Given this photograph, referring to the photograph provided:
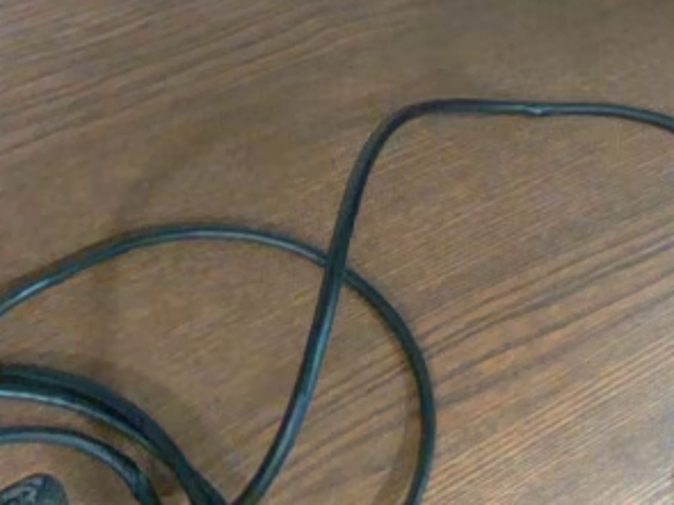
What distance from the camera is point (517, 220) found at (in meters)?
0.316

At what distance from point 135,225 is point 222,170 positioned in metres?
0.040

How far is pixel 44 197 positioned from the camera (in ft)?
0.996

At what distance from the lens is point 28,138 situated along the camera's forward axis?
1.019 ft

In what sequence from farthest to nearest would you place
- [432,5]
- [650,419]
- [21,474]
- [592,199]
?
[432,5] > [592,199] > [650,419] > [21,474]

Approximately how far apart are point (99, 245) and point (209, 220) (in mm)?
42

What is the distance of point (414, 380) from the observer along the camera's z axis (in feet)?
0.957

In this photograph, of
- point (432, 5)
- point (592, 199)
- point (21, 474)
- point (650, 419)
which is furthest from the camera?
point (432, 5)

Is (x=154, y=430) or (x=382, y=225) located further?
(x=382, y=225)

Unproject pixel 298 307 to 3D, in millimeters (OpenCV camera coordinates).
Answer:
(-14, 22, 297)

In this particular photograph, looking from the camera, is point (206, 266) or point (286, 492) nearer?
point (286, 492)

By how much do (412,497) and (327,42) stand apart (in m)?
0.197

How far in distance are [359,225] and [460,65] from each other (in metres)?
0.092

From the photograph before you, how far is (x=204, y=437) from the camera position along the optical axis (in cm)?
28.0

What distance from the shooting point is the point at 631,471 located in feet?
0.940

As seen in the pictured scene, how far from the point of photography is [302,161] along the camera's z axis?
0.317m

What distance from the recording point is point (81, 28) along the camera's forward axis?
32.7 cm

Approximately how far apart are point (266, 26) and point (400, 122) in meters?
0.073

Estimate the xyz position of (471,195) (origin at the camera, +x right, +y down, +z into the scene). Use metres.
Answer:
(0.059, -0.025, 0.318)

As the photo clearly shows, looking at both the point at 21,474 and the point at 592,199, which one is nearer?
the point at 21,474

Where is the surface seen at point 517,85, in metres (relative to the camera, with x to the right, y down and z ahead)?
(0.084, -0.077, 0.336)

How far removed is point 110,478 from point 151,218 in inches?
3.88

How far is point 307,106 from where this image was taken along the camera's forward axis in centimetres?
32.4
